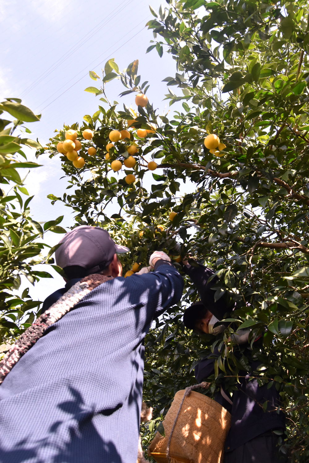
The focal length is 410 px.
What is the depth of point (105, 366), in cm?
117.0
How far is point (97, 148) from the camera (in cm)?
183.7
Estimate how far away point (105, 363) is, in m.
1.172
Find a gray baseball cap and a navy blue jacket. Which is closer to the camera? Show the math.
Gray baseball cap: pixel (87, 249), depth ≈ 145.0 cm
Navy blue jacket: pixel (246, 389), depth ≈ 169.5 cm
Depths: 145.0 < 169.5
Closer: gray baseball cap
